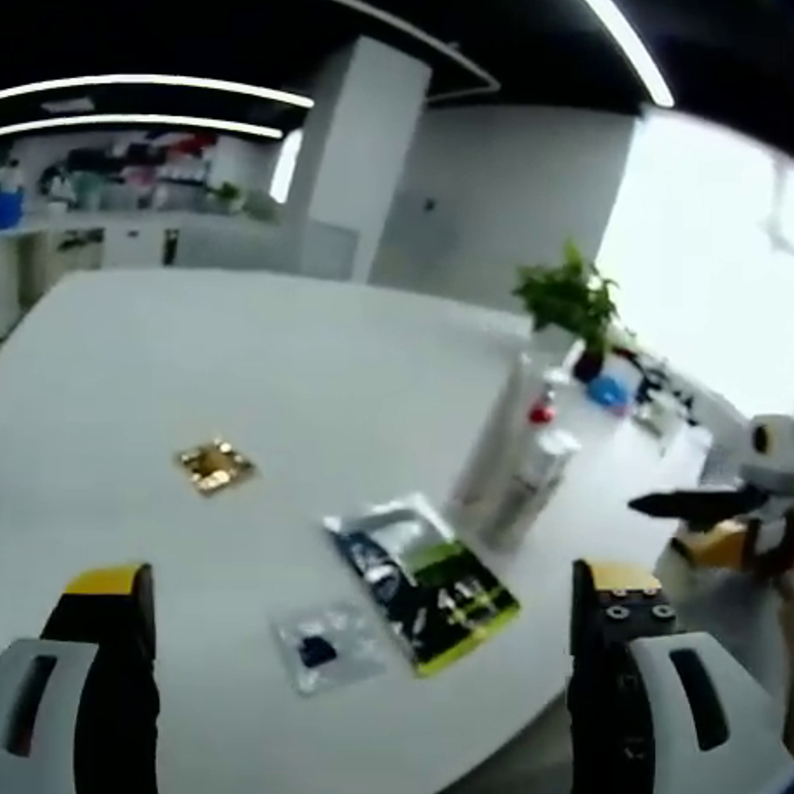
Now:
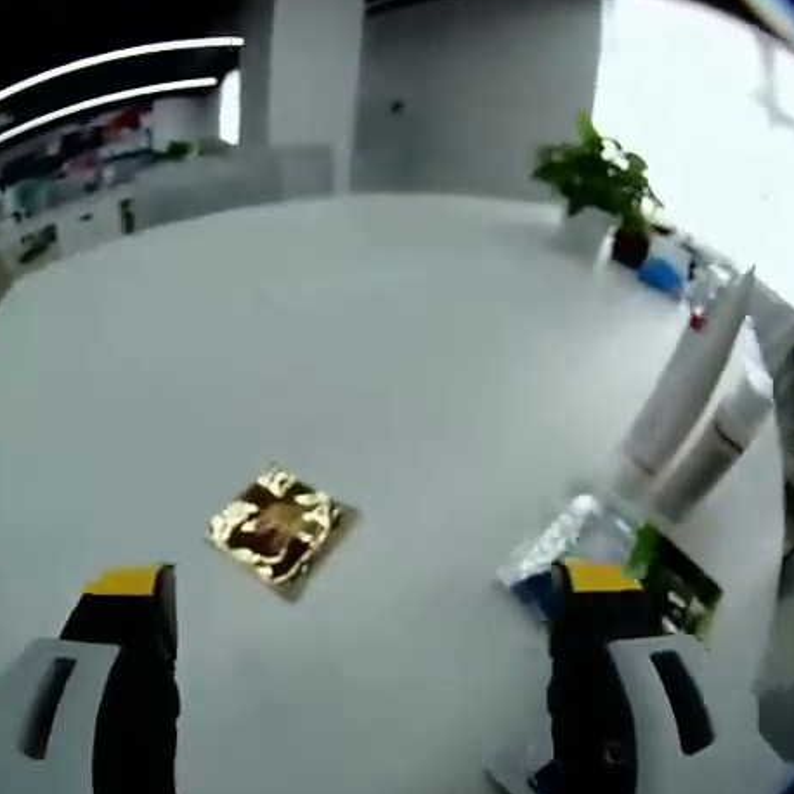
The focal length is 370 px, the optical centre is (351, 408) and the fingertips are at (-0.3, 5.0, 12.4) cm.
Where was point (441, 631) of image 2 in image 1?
[281, 536]
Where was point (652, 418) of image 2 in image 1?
[470, 463]
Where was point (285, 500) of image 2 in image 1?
[224, 454]
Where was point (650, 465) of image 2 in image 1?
[467, 498]
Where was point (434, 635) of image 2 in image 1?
[276, 537]
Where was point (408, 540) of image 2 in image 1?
[283, 490]
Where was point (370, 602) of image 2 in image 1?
[248, 511]
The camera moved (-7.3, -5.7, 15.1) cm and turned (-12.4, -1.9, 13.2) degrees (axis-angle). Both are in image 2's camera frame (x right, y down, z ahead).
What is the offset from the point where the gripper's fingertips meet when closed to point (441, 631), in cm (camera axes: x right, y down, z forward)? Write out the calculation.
Same point in image 1: (281, 536)
Lens distortion: too large to triangulate
Estimated depth ~ 15.1 cm
Right of the camera ~ 4.3 cm
Down from the camera ~ 10.8 cm
Offset = (right, down, depth) - fingertips = (4.3, 10.8, 15.1) - (-0.3, 5.0, 12.4) = (4.6, 5.8, 2.7) cm
Between the fingers? no
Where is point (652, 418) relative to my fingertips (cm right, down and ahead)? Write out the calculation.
Same point in image 1: (470, 463)
Lens distortion: too large to triangulate
Estimated depth ~ 18.1 cm
Right of the camera ~ 19.6 cm
Down from the camera ~ 0.6 cm
Offset = (right, down, depth) - fingertips = (19.6, 0.6, 18.1) - (-0.3, 5.0, 12.4) = (19.9, -4.4, 5.7) cm
Between the fingers? no
